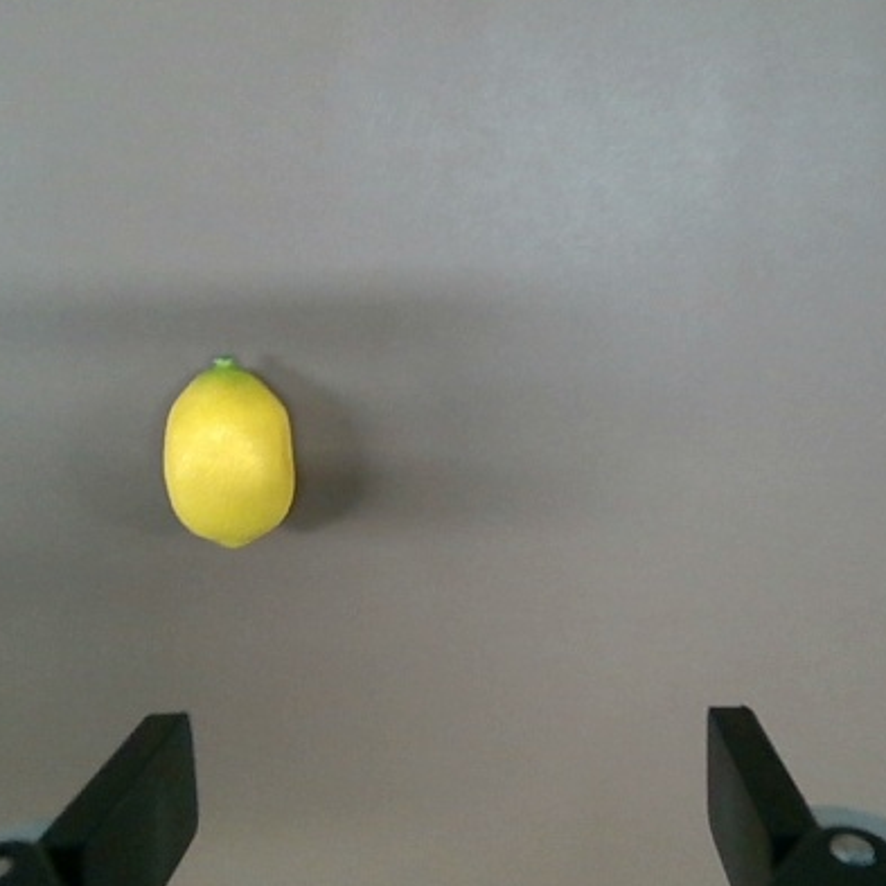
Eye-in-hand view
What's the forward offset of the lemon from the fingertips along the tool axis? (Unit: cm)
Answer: Roughly 24.3 centimetres.
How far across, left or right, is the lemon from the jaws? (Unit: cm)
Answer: Left: 11.8 centimetres.
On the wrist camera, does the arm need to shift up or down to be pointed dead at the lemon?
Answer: Up.
